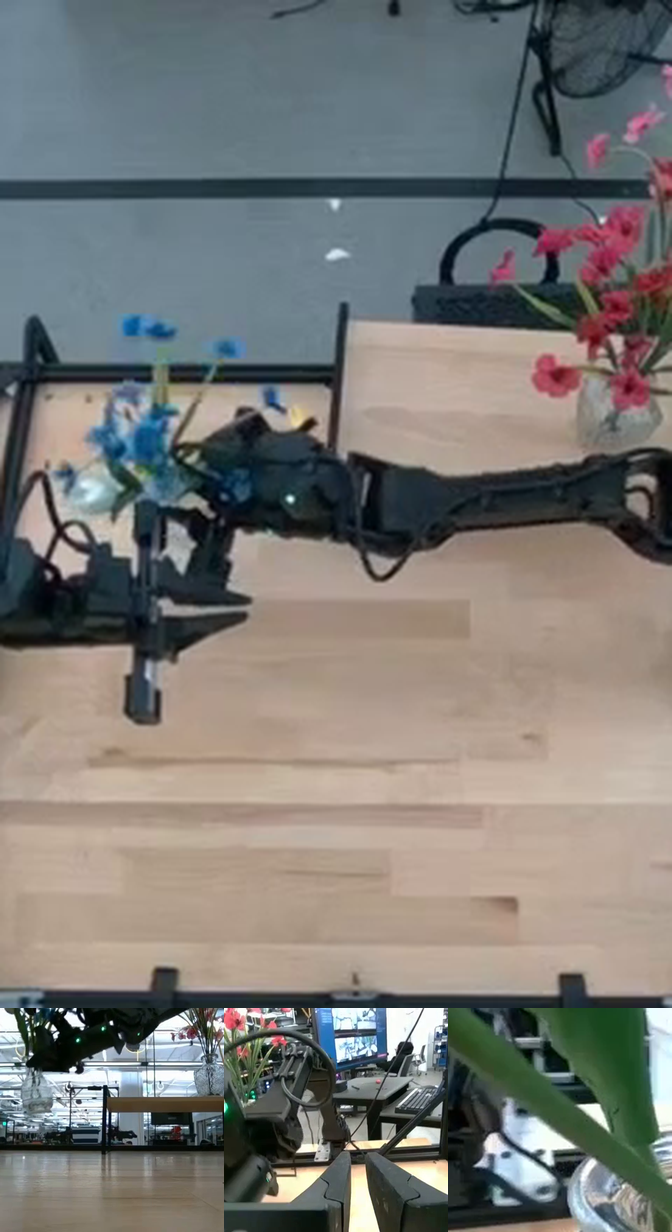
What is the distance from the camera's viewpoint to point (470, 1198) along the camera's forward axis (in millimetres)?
388

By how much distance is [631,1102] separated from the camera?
0.08 meters

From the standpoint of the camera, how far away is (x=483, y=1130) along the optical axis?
35.9 centimetres

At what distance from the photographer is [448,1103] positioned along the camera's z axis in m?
0.32

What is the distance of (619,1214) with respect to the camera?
0.299 feet

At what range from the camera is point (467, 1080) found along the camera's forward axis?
33.9 cm

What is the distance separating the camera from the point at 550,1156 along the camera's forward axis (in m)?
0.43

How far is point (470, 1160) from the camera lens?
0.38m
